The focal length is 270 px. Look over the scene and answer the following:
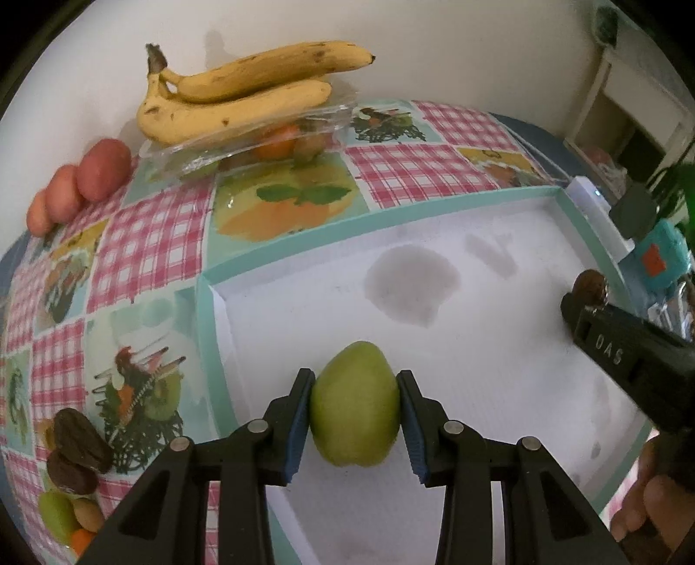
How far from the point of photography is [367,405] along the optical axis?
92 mm

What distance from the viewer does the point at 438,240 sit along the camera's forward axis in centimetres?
16.6

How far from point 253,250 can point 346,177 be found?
11.3cm

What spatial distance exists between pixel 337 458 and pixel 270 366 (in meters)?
0.061

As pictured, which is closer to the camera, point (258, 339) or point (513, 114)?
point (258, 339)

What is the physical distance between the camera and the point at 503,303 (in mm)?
153

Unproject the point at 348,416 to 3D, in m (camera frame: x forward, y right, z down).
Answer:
(0.090, -0.001, 0.040)

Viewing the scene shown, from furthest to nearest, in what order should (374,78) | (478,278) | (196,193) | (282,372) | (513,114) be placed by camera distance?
(513,114)
(374,78)
(196,193)
(478,278)
(282,372)

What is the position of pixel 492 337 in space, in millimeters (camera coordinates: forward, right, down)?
(143, 84, 19)

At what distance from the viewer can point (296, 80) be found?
16.9 cm

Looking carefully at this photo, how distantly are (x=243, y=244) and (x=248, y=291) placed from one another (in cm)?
3.9

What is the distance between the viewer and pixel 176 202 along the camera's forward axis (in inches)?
7.26

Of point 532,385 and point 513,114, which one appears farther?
point 513,114

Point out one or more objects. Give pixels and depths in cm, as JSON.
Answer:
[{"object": "green fruit", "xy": [354, 409], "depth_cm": 9.1}, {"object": "white tray", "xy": [521, 348], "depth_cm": 14.1}]

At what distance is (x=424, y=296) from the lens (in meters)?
0.152

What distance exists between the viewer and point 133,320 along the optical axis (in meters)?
0.138

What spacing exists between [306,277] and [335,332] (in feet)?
0.118

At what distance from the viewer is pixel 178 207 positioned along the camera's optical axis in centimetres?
18.0
